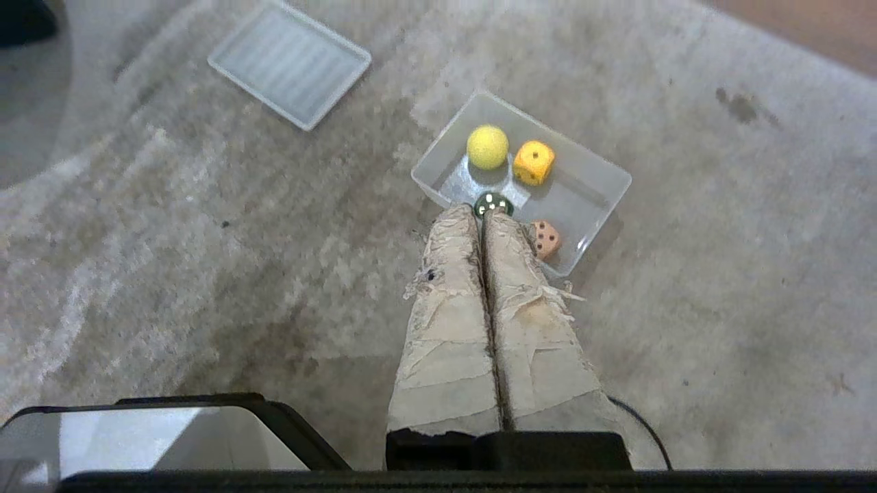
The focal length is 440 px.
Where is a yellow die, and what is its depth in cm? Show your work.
Position in the image: (534, 159)
Edges: (523, 182), (543, 143)
Size in pixels = √((543 - 523)² + (182 - 143)²) = 44 px
True size ≈ 6.4 cm
Depth = focal length · true size / size in pixels = 440 · 6.4 / 44 = 64.0 cm
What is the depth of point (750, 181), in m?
0.661
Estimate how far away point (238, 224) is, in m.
0.723
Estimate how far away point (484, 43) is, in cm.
77.6
